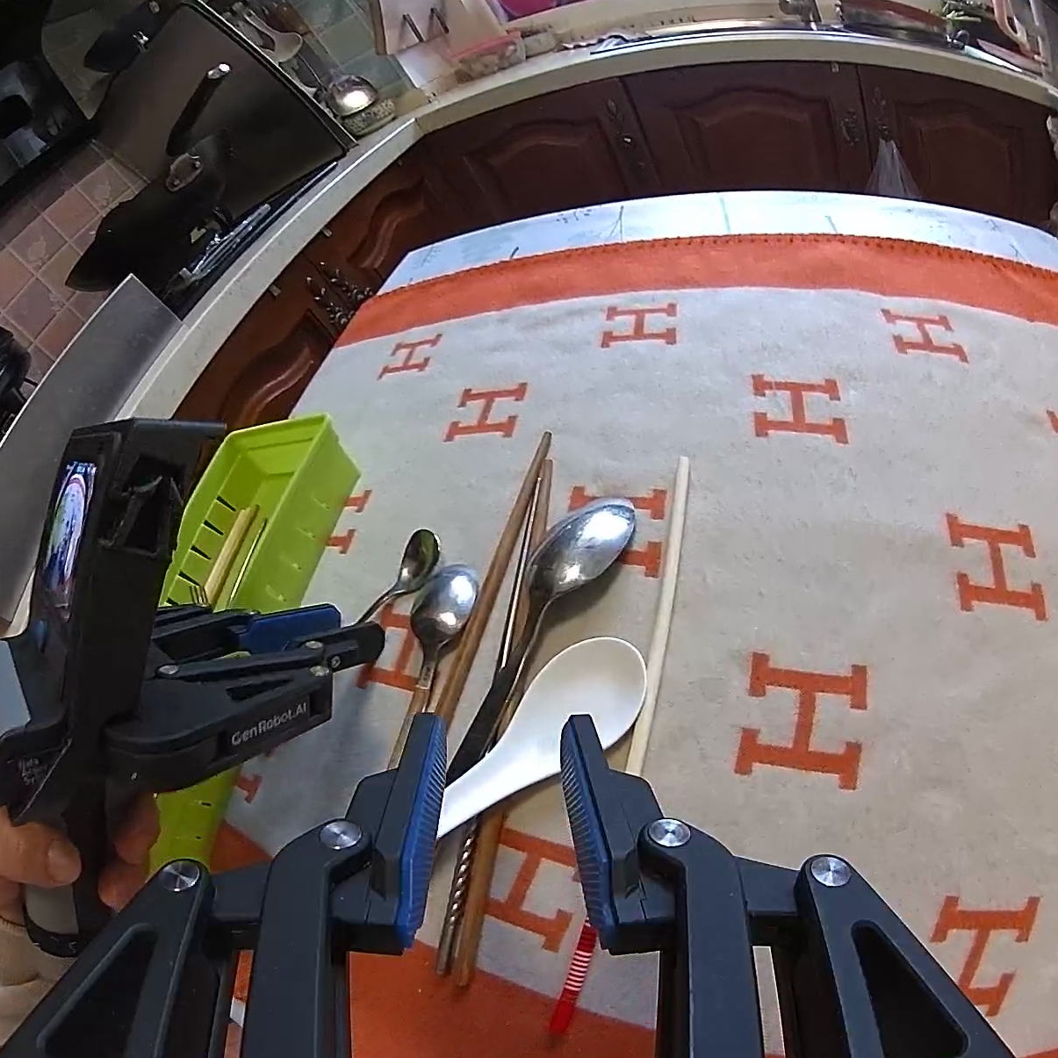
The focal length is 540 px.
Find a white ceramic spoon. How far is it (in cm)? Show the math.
Position in the image: (596, 678)
Edges: (458, 826), (636, 648)
Span in the image = √((636 − 458)² + (826 − 648)²) = 252 px
Physical span ≈ 9.3 cm
Distance from the camera = focal length × physical span / span in the image = 540 × 9.3 / 252 = 19.9 cm
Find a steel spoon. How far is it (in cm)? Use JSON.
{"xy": [421, 555], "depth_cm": 26.4}
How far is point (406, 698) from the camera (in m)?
0.239
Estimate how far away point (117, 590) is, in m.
0.114
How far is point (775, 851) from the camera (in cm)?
15.1
